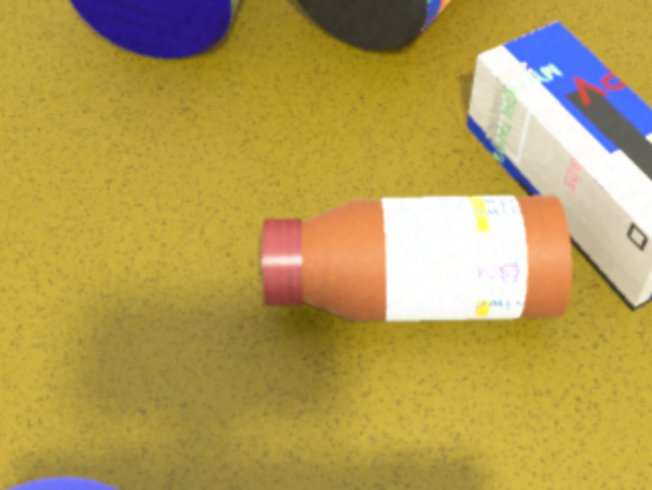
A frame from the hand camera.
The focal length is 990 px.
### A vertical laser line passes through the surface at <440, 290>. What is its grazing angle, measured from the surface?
26°

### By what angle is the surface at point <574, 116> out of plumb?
90°

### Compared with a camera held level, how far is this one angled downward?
56°

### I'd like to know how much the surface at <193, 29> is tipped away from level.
90°

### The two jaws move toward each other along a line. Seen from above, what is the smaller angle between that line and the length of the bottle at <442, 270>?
1°

